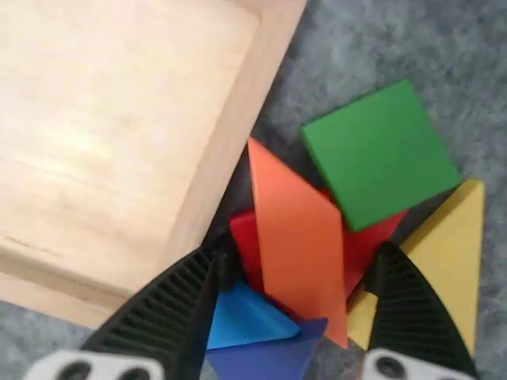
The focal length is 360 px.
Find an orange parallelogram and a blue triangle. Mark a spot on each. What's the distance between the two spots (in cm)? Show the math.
Orange parallelogram: at (297, 245), depth ≈ 11.0 cm
Blue triangle: at (238, 317), depth ≈ 11.1 cm
Difference across the image ≈ 2.9 cm
Depth difference = 11.1 - 11.0 = 0.1 cm
Straight-line distance = √(difference across the image² + depth difference²) = √(2.9² + 0.1²) = 2.9 cm
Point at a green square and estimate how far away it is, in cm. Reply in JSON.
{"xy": [380, 155], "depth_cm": 10.6}
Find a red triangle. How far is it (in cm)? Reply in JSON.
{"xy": [245, 237], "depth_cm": 11.5}
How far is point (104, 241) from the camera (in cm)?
11.9
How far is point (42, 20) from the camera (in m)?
0.103
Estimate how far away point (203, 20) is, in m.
0.107
